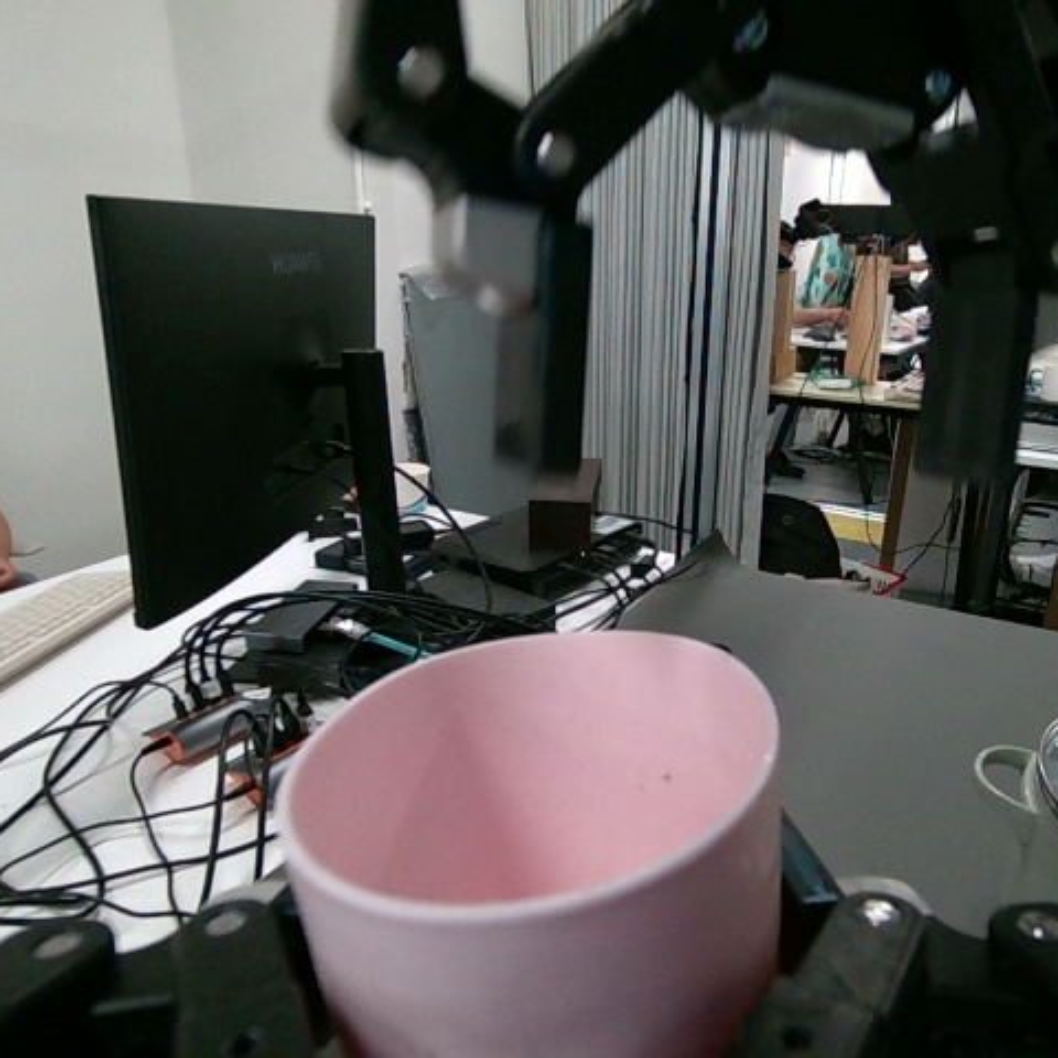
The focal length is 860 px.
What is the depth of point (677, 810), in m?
0.132
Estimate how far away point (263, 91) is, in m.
2.125
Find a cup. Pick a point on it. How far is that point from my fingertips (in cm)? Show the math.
Where the fingertips would meet: pixel (579, 860), depth ≈ 16.4 cm
Cup: pixel (530, 832), depth ≈ 14.1 cm
Forward = object depth − fingertip depth = 14.1 − 16.4 = -2.3 cm
Right of the fingertips ≈ -0.7 cm
Down from the fingertips ≈ -1.4 cm
Total distance = √(forward² + right² + down²) = √((-2.3)² + (-0.7)² + (-1.4)²) = 2.8 cm
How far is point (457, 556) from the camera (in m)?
1.106
